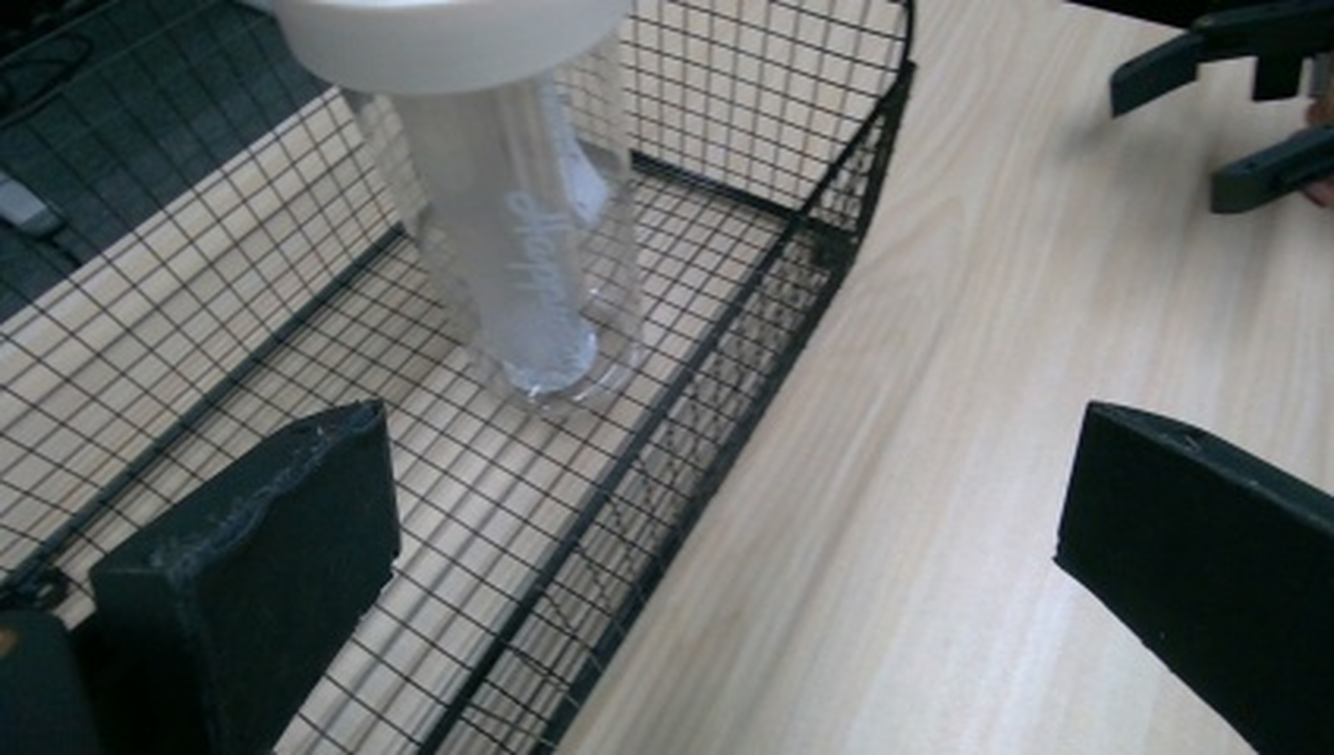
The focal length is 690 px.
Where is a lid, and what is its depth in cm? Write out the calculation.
Pixel: (375, 45)
Endpoints: (291, 47), (593, 47)
Apparent size = 593 - 291 = 302 px
True size ~ 6.6 cm
Depth = focal length * true size / apparent size = 690 * 6.6 / 302 = 15.1 cm
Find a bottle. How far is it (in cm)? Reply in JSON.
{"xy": [479, 80], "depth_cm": 14.7}
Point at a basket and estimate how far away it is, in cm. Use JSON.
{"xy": [218, 306], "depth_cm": 33.0}
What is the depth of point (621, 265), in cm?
22.9
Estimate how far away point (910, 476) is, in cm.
27.1
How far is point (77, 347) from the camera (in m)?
0.317
